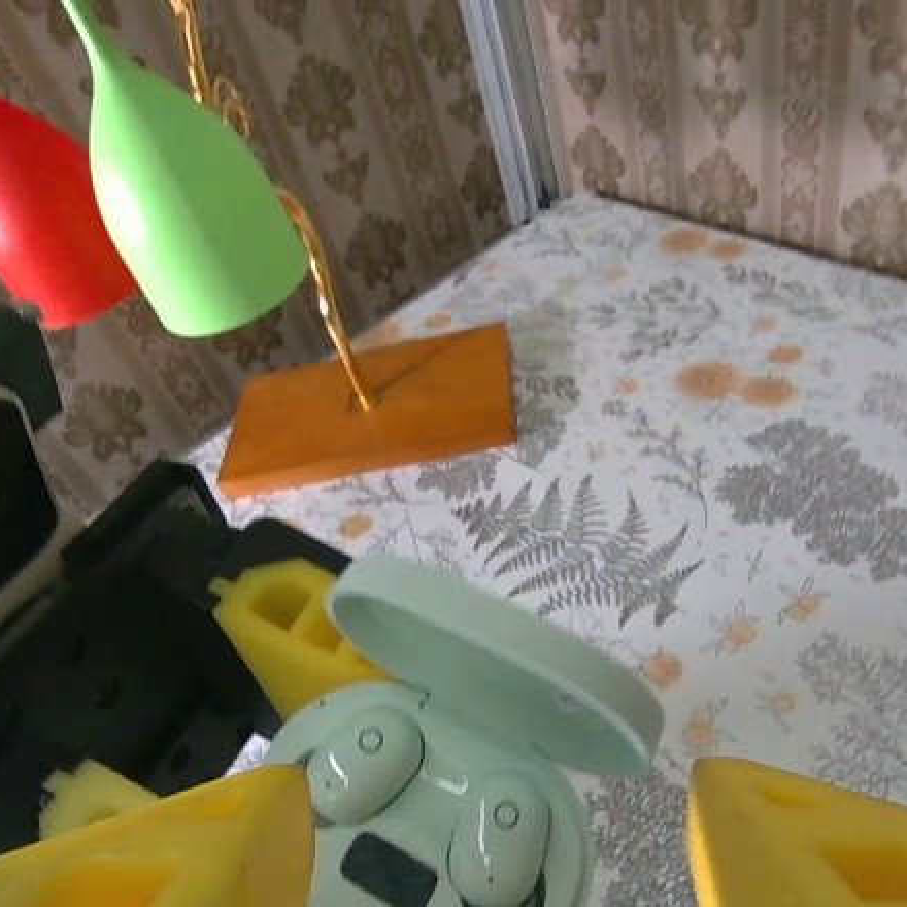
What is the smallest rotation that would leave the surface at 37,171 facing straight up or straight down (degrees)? about 70°
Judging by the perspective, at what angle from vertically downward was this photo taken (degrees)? about 50°
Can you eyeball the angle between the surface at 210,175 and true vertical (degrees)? about 19°
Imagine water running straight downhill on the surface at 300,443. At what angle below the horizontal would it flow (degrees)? about 1°
